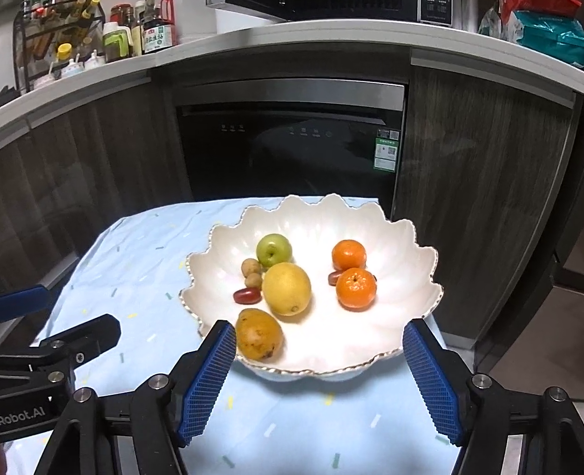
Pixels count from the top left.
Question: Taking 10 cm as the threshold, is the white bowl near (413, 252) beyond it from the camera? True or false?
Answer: True.

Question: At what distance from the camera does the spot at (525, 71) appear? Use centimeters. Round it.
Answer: 28 cm from the camera.

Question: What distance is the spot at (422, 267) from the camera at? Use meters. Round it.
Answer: About 0.30 m from the camera.

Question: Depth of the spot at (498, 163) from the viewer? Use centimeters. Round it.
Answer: Maybe 41 cm.

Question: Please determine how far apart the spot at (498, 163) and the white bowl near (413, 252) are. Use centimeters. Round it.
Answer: Approximately 29 cm.

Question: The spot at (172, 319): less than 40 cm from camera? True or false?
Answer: True.

